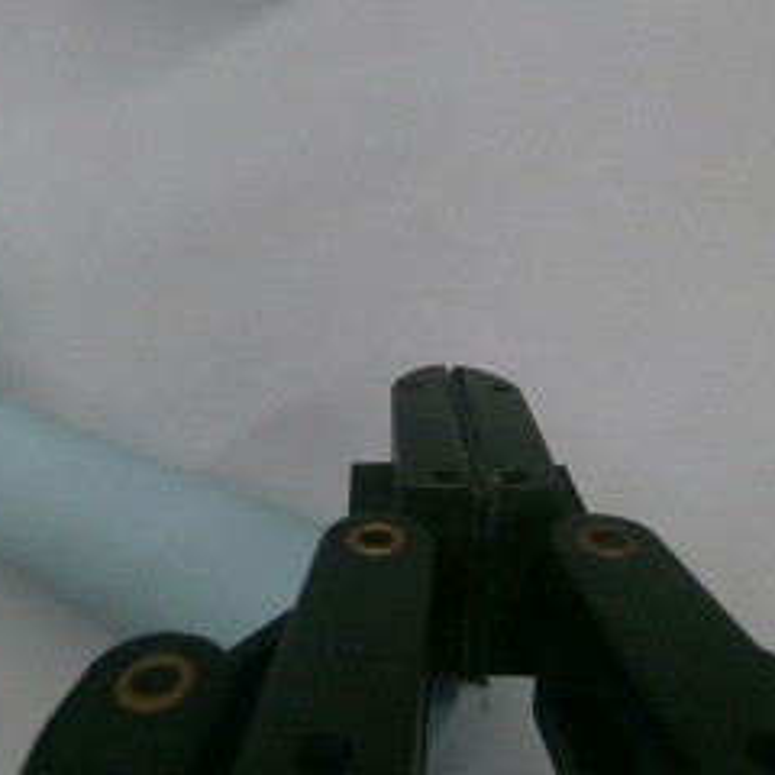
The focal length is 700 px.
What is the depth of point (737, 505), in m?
0.123
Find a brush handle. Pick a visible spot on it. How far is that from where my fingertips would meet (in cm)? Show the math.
Where the fingertips would meet: at (438, 434), depth ≈ 11.4 cm
Brush handle: at (166, 553), depth ≈ 9.1 cm
Forward = object depth − fingertip depth = 9.1 − 11.4 = -2.3 cm
Right of the fingertips ≈ -3.7 cm
Down from the fingertips ≈ 1.4 cm
Total distance = √(forward² + right² + down²) = √((-2.3)² + (-3.7)² + 1.4²) = 4.6 cm
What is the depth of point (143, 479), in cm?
11.5
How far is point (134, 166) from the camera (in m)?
0.156
